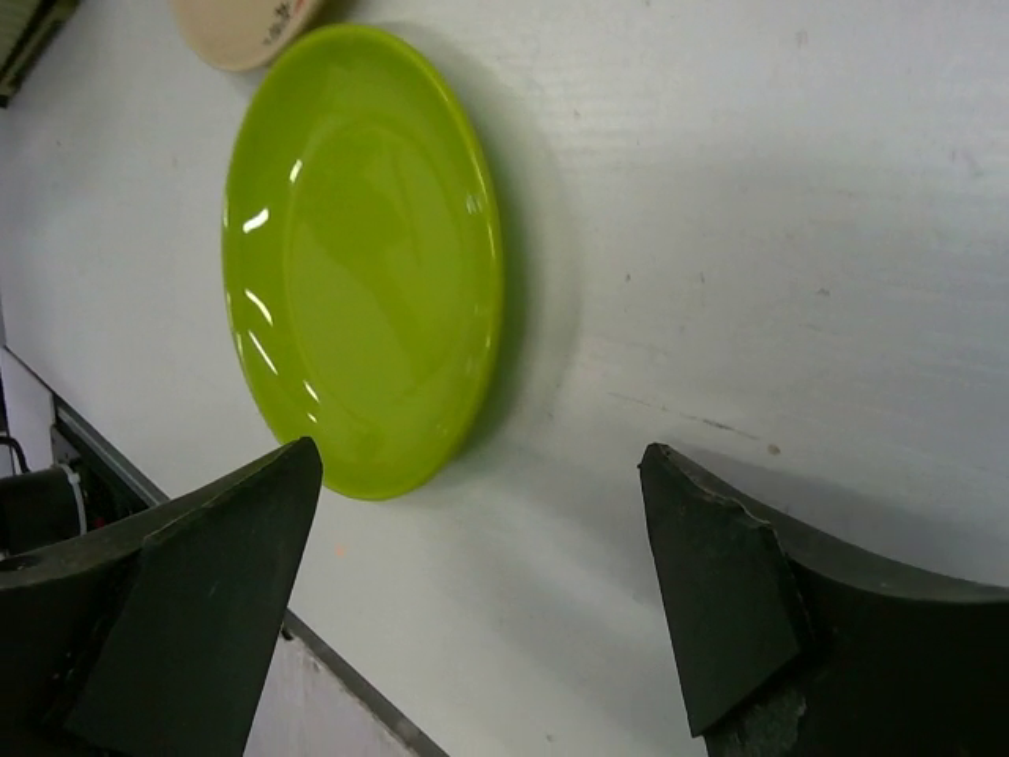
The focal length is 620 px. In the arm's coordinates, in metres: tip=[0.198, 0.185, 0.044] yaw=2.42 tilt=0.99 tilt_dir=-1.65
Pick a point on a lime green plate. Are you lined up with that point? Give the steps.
Lime green plate: at (366, 283)
Going straight down, the gripper lands at: (557, 435)
Offset right in the picture ≈ -0.078 m
Offset up in the picture ≈ 0.042 m
Picture right, in the arm's axes = (cos(yaw), sin(yaw)) = (cos(2.42), sin(2.42)) = (-0.751, 0.661)
Picture up, in the arm's axes = (-sin(yaw), cos(yaw)) = (-0.661, -0.751)
Move = offset right · picture right + offset up · picture up = -0.078 · (-0.751, 0.661) + 0.042 · (-0.661, -0.751) = (0.031, -0.083) m
New position = tip + move = (0.198, 0.185) + (0.031, -0.083) = (0.229, 0.102) m
Length of the move = √(0.031² + (-0.083)²) = 0.089 m
Lined up (within 0.02 m)? 0.089 ≥ 0.02, so no
